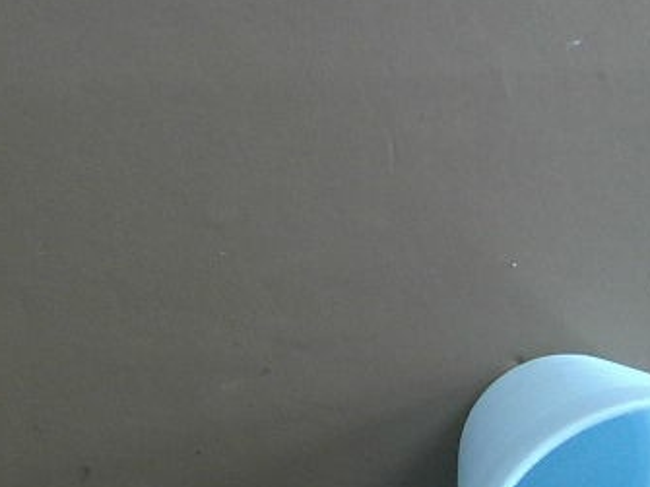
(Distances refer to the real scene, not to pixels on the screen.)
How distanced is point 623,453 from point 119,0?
181 millimetres

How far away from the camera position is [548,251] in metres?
0.242

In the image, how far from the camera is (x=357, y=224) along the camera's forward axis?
0.243m

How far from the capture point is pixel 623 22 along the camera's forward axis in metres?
0.237

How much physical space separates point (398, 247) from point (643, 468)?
3.52 inches

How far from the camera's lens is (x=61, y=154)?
0.795 feet

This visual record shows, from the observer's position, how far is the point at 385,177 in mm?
241

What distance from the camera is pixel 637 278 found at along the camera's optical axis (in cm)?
24.3

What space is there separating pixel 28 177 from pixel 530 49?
13.8 cm

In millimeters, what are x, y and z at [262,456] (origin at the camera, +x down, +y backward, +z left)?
(59, -248, 17)

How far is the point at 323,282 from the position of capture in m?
0.244

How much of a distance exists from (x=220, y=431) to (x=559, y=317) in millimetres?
98

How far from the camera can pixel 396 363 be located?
246 millimetres

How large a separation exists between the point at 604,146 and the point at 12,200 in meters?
0.159

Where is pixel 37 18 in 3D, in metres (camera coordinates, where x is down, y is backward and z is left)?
(-0.059, -0.239, 0.075)

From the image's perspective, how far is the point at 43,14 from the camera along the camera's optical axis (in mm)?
239

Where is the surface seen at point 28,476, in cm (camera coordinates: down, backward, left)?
(6.4, -25.0, 8.1)

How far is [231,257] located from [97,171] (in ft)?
0.138
